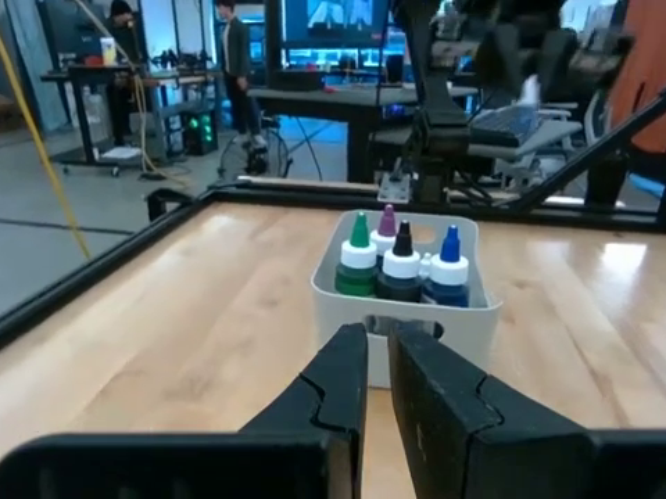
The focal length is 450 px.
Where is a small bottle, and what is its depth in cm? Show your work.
Location: (357, 269)
Edge pixels: (341, 252), (377, 257)
Size in the image = √((377 − 341)² + (257 − 252)²) = 36 px
Physical size ≈ 2.8 cm
Distance = focal length × physical size ÷ size in the image = 450 × 2.8 ÷ 36 = 35.0 cm
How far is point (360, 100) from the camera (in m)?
1.13
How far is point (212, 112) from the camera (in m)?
4.90
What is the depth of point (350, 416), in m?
0.06
